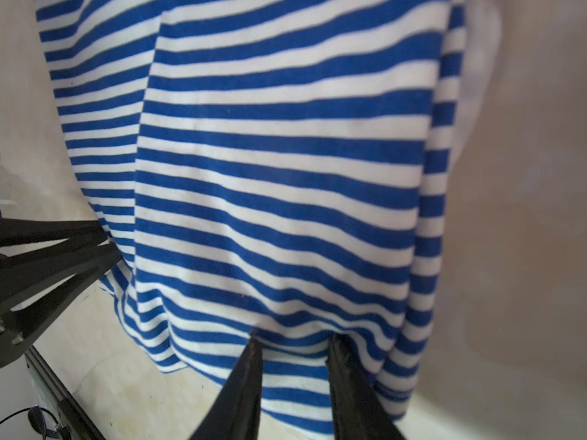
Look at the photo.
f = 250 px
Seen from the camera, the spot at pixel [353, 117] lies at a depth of 7 cm.
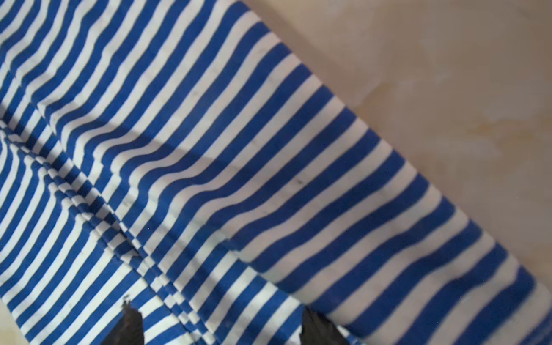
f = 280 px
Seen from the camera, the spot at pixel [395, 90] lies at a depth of 10 cm.
